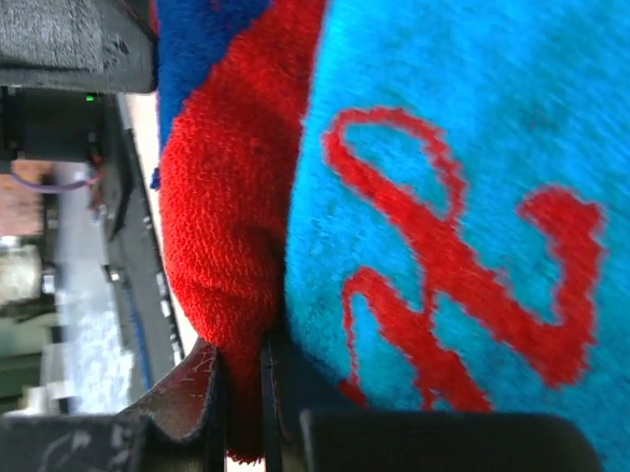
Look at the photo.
Operator question: is the towel at pixel [505, 277] on the right of the gripper? Answer in JSON. -> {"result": true}
